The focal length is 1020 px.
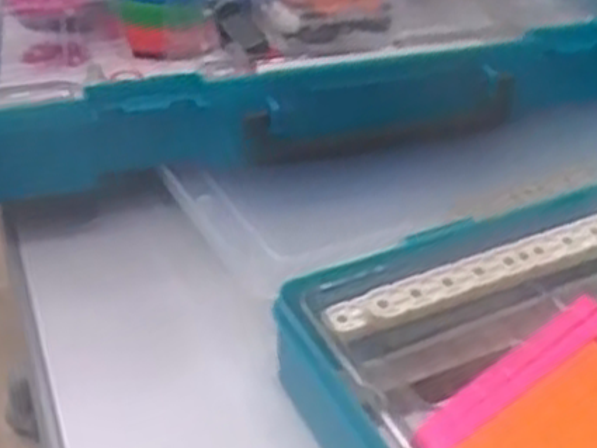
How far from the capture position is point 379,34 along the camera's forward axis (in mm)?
480

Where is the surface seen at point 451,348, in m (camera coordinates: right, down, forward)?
(0.055, 0.045, 0.372)

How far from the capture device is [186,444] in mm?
490

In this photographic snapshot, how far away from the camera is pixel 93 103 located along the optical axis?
1.256ft

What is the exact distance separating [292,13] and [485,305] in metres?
0.17

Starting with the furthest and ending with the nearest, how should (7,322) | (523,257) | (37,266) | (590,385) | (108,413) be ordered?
(7,322), (108,413), (37,266), (523,257), (590,385)

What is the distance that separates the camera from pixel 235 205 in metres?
0.41

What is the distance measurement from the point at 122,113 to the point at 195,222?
0.05 m

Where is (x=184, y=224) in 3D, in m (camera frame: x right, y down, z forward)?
(-0.046, 0.000, 0.410)

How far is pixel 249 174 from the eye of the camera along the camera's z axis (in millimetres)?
404

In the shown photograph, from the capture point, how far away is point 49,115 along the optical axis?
0.37 meters

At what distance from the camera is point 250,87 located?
1.310 ft

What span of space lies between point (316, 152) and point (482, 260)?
0.10 metres

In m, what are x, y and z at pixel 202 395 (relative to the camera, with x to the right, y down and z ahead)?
(-0.044, 0.078, 0.470)

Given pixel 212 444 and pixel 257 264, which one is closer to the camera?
pixel 257 264

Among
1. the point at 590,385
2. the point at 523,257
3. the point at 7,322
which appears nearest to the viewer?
the point at 590,385

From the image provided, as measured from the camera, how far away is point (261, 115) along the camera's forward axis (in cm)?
40.0

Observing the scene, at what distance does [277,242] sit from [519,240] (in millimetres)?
116

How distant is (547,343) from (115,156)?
178 millimetres

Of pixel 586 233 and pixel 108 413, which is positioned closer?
pixel 586 233

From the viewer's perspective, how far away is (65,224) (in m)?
0.40

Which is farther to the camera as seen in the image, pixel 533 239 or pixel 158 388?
pixel 158 388

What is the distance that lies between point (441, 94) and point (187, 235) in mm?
120
